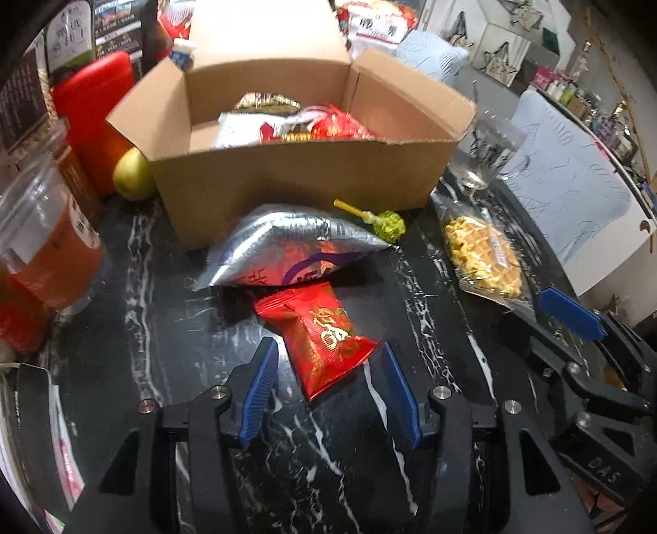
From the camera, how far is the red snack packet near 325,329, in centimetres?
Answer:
Approximately 13.4 centimetres.
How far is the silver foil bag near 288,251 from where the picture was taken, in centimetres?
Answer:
14.6 centimetres from the camera.
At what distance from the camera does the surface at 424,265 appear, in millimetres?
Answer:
About 207 millimetres from the camera.
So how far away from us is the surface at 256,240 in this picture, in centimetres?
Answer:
Close to 13.5 centimetres.
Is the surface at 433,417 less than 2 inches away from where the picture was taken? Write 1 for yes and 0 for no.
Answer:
0
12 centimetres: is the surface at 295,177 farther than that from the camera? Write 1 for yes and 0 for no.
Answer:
1
